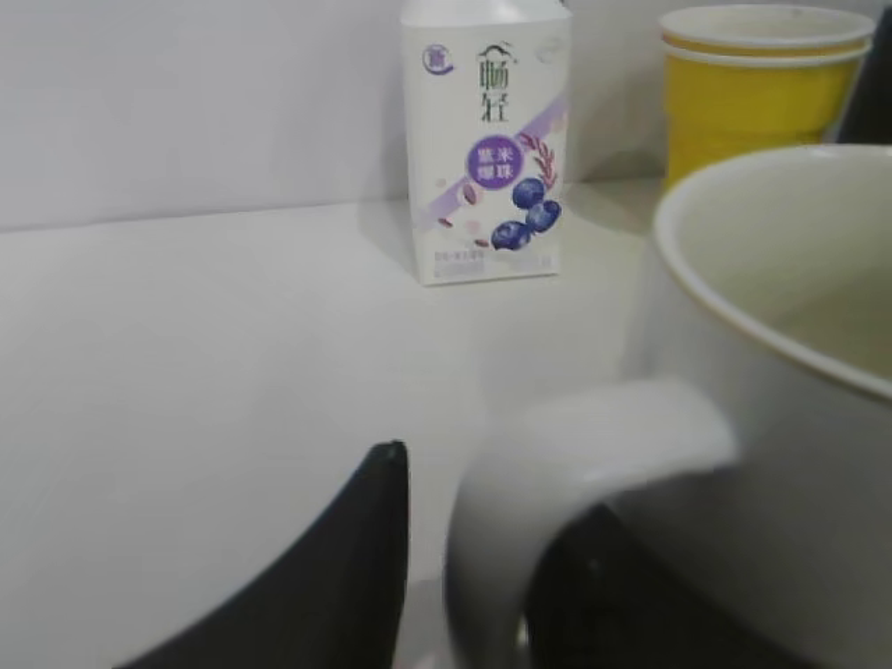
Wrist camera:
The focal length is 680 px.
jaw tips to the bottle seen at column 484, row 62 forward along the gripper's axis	13.4cm
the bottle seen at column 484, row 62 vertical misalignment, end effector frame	up 6.8cm
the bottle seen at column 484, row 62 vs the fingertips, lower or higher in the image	higher
